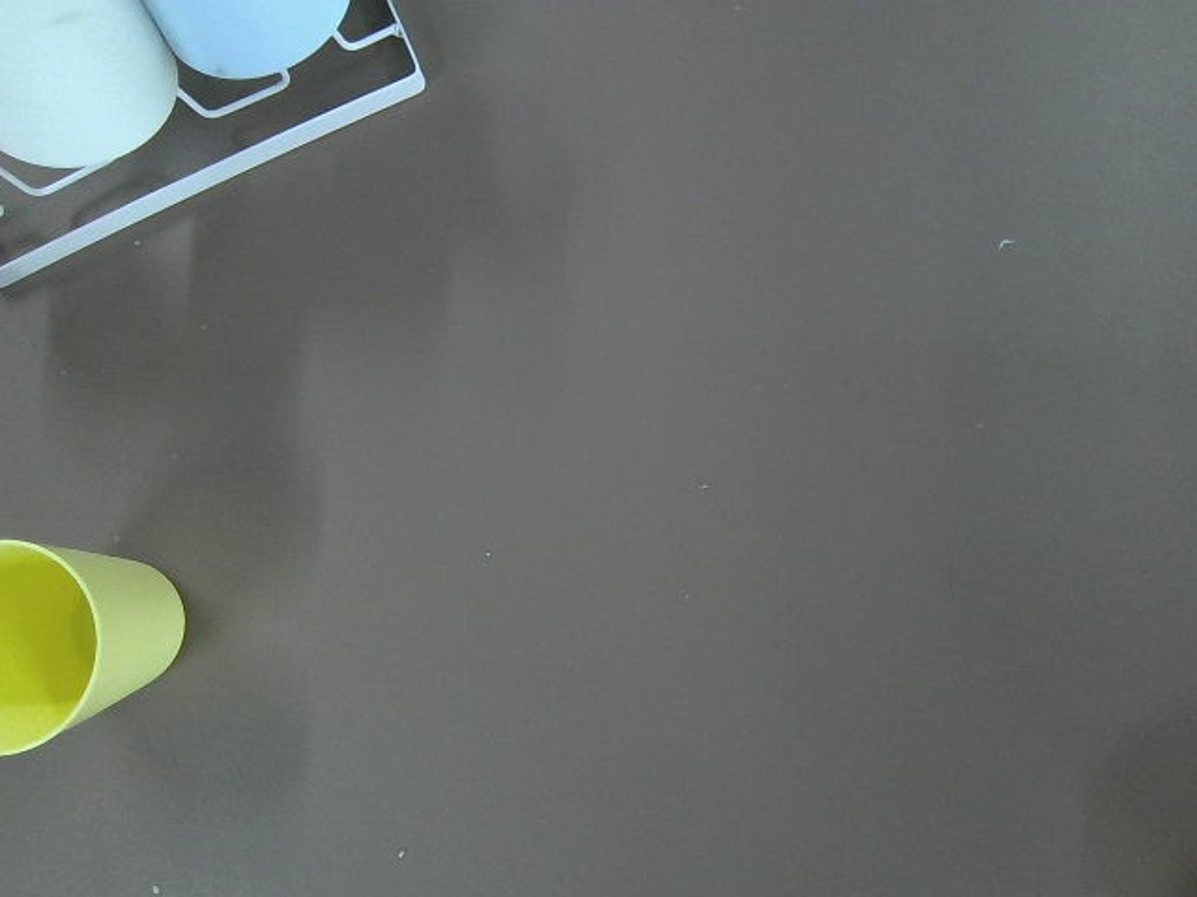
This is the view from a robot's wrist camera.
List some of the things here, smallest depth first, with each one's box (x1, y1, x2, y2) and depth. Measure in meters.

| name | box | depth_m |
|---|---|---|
| yellow cup | [0, 540, 185, 755] | 0.392 |
| white dish rack | [0, 0, 425, 288] | 0.412 |

